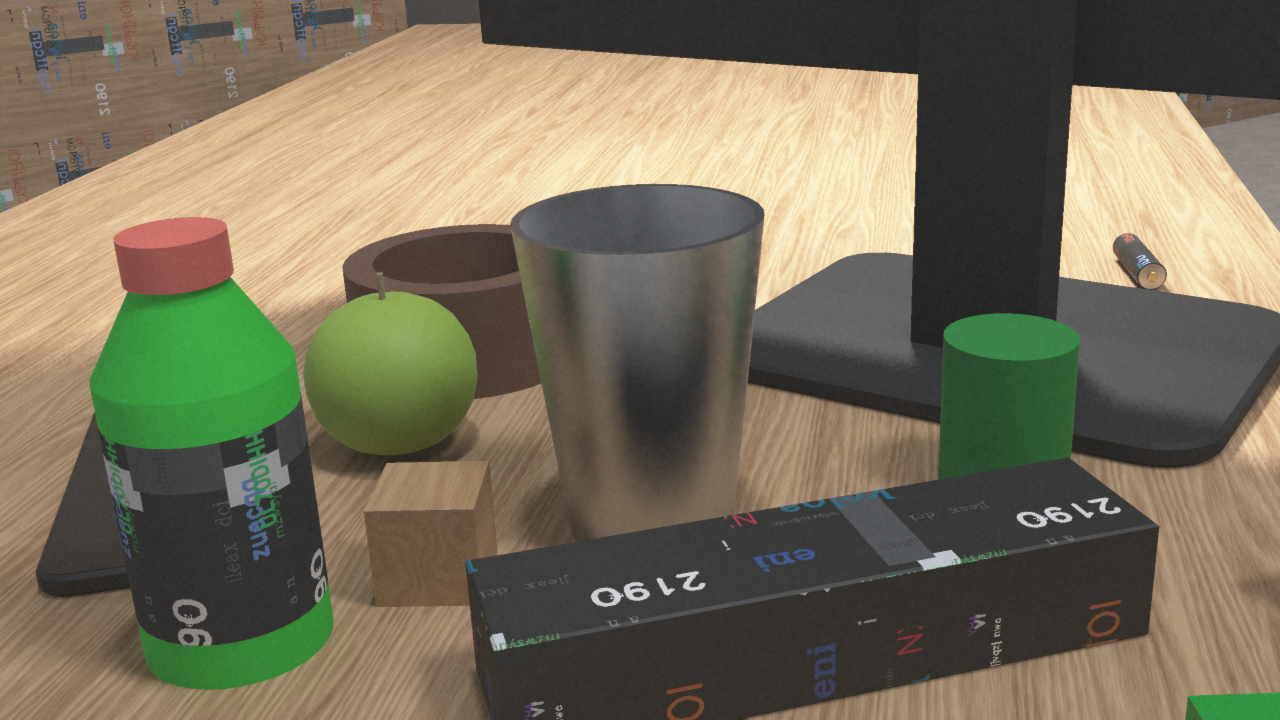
The z-distance from the camera to the cup located at (642, 347) is 42.8cm.
Out of the box located at (812, 599) and the cylinder located at (1006, 393), closest to the camera is the box.
Between the cube located at (428, 531) and the point at (742, 456), the lens is nearest to the cube located at (428, 531).
The z-distance from the camera to the point at (399, 548) is 43.8cm.
Relative to the camera, the point at (472, 511) sits at a depth of 43.3cm.
The picture puts the point at (890, 59) at a depth of 60.3cm.
